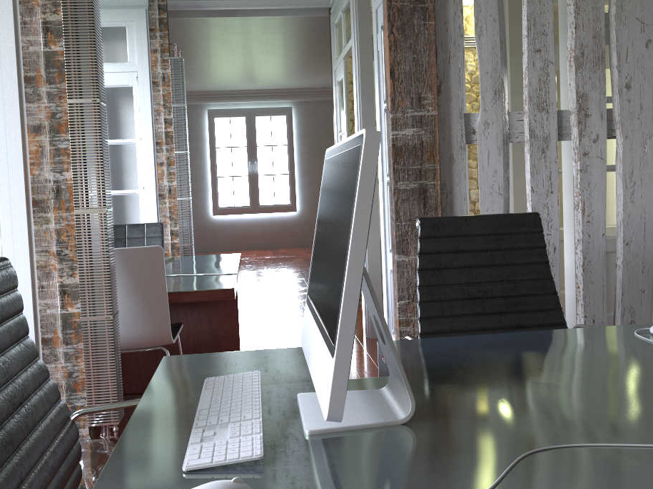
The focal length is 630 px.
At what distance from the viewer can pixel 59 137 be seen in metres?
2.27

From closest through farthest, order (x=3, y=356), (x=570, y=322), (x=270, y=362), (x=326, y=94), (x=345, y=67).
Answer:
(x=3, y=356)
(x=270, y=362)
(x=570, y=322)
(x=345, y=67)
(x=326, y=94)

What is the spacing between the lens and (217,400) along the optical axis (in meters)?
1.20

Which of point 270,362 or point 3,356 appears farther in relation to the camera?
point 270,362

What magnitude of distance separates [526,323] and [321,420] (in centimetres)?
115

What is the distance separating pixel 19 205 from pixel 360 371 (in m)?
2.28

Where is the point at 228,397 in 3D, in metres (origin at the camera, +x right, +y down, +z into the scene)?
(-0.19, 0.29, 1.21)

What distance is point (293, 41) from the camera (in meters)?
7.94

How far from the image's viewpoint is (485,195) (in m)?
2.42

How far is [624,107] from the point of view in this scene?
246 centimetres

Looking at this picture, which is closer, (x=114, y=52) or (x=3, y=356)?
(x=3, y=356)

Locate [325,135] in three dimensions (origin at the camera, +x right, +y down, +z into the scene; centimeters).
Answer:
(-1, -208, 1202)

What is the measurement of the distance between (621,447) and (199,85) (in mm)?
10784

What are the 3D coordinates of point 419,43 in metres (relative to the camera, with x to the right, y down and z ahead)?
(0.34, -0.74, 2.30)

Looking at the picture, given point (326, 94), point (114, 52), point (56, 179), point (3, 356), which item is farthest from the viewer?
point (326, 94)

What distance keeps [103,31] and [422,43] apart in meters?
4.17

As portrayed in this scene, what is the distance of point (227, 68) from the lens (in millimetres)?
9459

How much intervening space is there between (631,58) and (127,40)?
4.13 metres

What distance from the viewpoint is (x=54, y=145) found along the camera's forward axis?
7.44 feet

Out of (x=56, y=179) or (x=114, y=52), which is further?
(x=114, y=52)

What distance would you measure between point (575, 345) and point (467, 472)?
76 cm

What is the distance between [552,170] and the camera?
2.44 metres

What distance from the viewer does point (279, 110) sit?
11.8 meters
